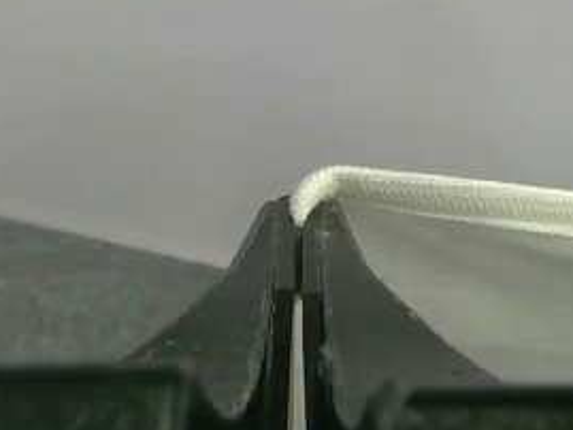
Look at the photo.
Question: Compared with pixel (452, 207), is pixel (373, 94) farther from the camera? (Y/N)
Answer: Y

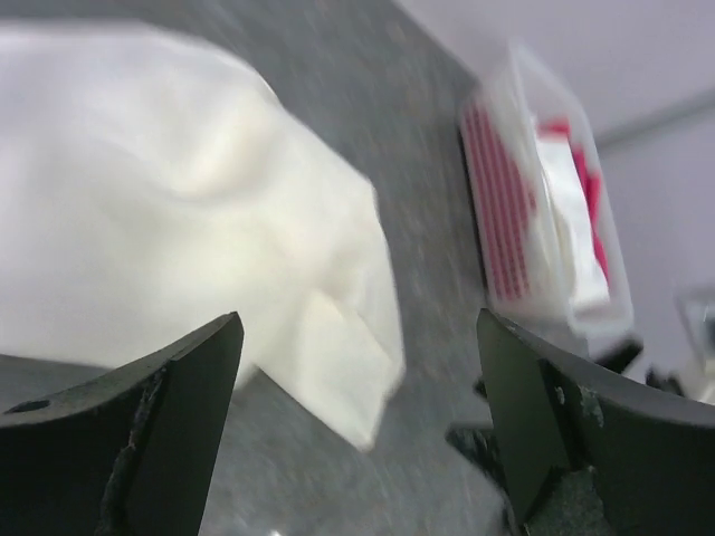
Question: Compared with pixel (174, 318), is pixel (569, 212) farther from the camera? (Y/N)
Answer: Y

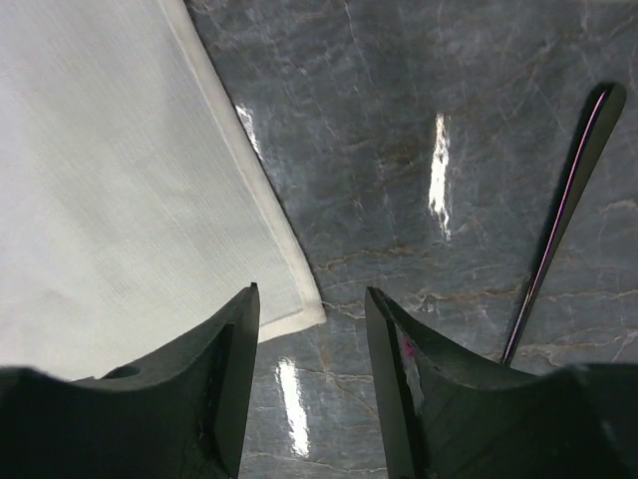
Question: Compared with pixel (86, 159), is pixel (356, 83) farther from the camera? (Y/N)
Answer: N

